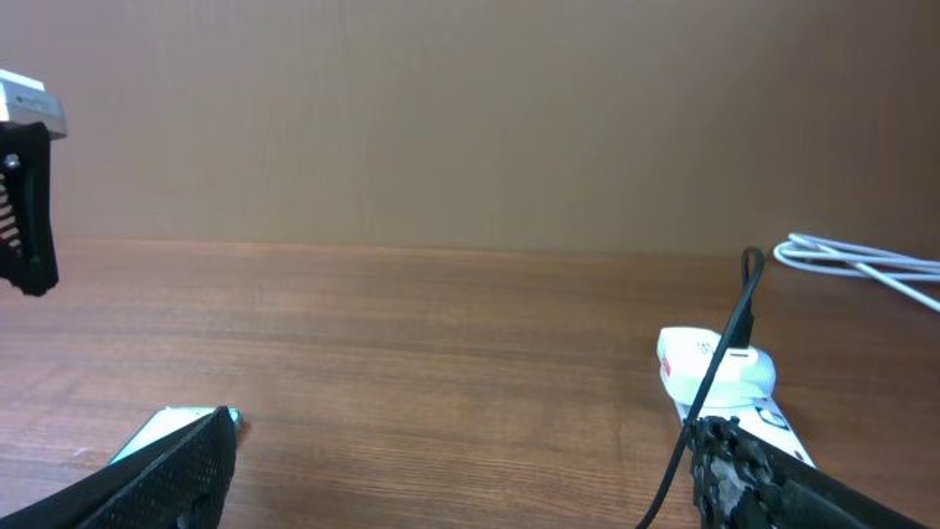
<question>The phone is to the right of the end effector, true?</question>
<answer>no</answer>
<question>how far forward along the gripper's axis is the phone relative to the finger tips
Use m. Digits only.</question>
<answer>0.200</answer>
